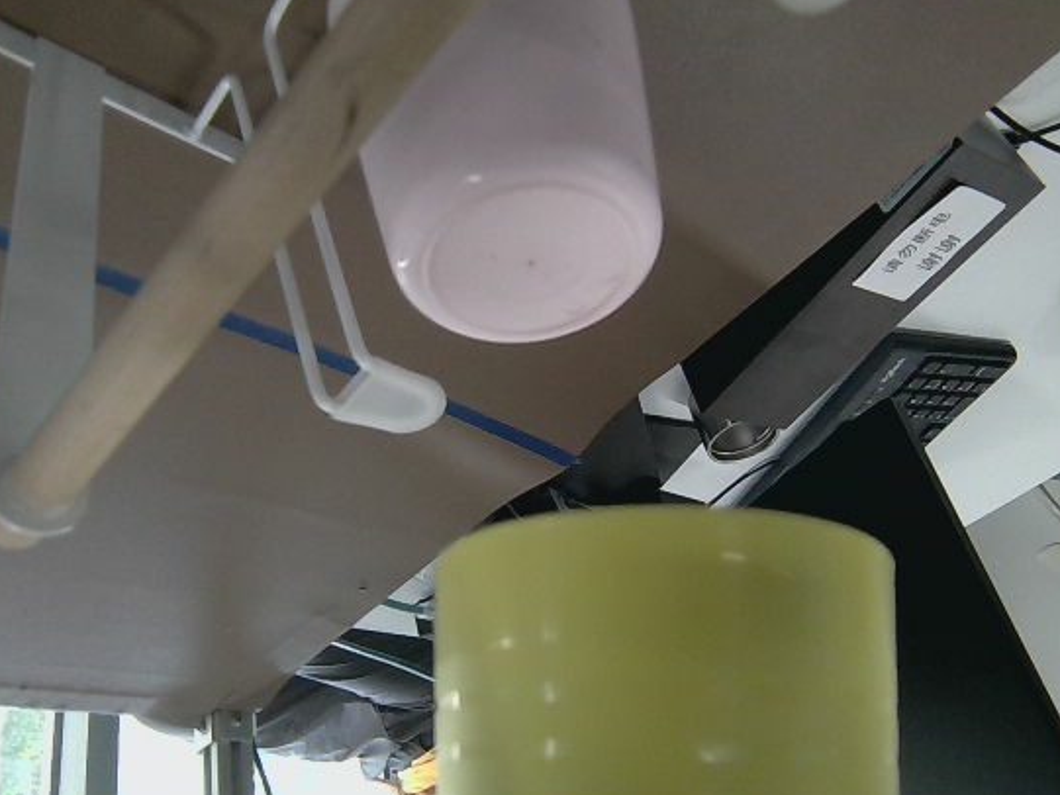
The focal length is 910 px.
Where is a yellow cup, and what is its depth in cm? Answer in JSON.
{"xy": [669, 719], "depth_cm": 10.9}
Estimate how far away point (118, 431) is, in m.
0.173
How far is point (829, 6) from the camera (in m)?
0.338
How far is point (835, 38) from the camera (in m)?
0.350
